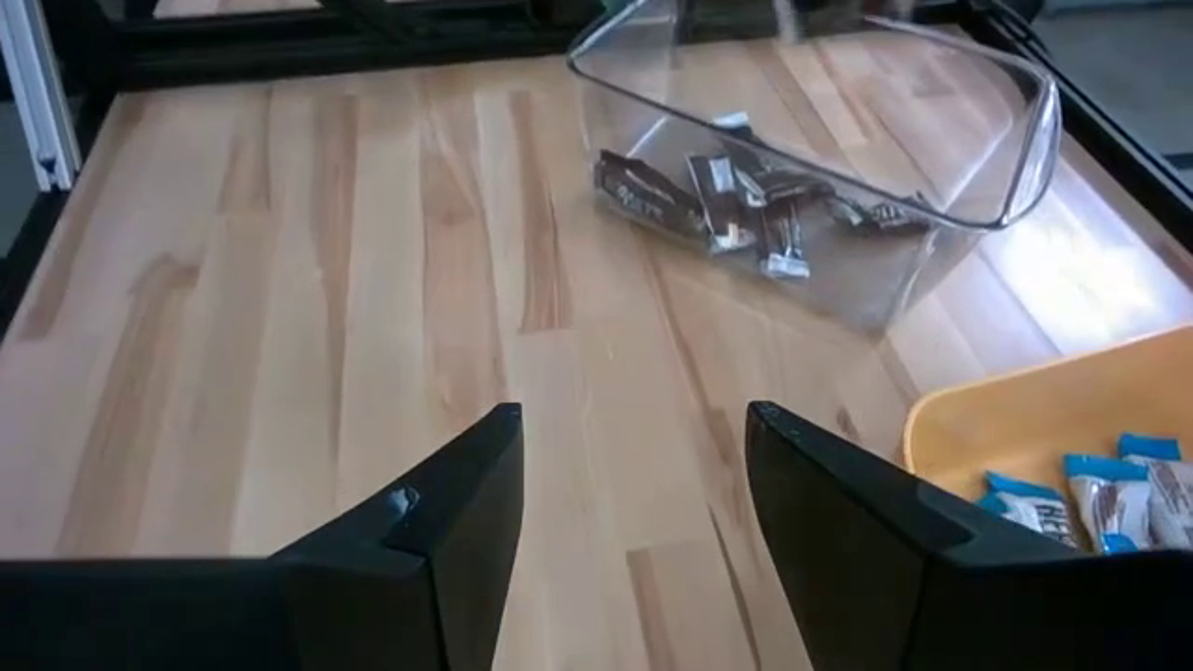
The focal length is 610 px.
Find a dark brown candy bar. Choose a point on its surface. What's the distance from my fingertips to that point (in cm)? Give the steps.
Where the fingertips would meet: at (652, 435), depth ≈ 10.9 cm
Dark brown candy bar: at (647, 196), depth ≈ 38.0 cm
Forward = object depth - fingertip depth = 38.0 - 10.9 = 27.1 cm
Right of the fingertips ≈ 2.3 cm
Down from the fingertips ≈ -10.3 cm
Total distance = √(forward² + right² + down²) = √(27.1² + 2.3² + (-10.3)²) = 29.1 cm
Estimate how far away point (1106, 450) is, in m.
0.303
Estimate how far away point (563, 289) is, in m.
0.366
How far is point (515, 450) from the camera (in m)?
0.091
